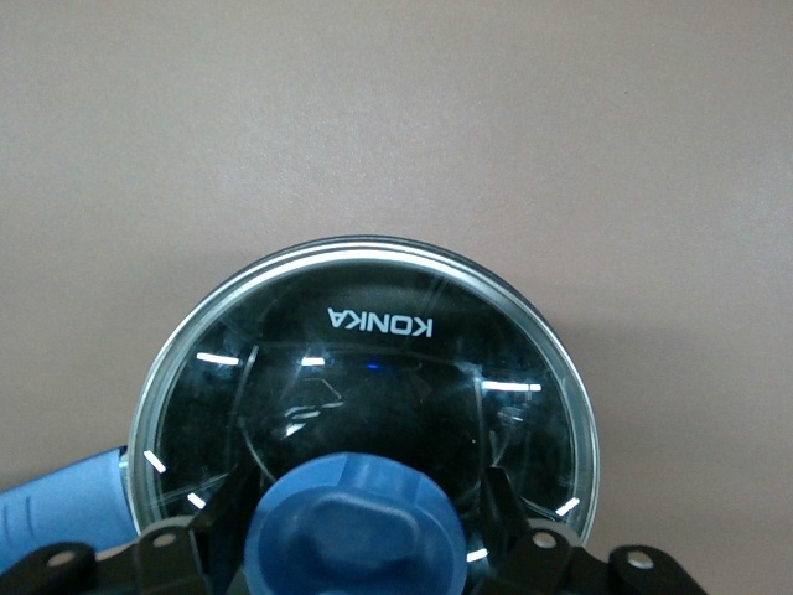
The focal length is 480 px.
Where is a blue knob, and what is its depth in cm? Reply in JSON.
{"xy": [361, 527], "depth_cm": 12.8}
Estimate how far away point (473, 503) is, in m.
0.169
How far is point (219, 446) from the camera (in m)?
0.181
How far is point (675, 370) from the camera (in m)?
0.264
